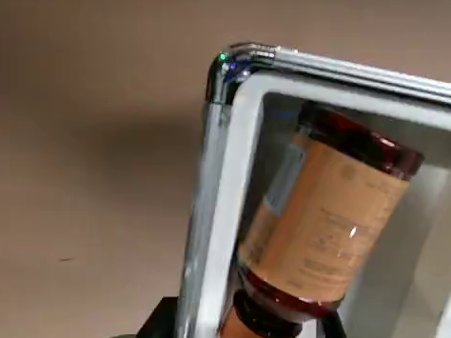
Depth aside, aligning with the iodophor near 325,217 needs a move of 3 cm right and 5 cm up.
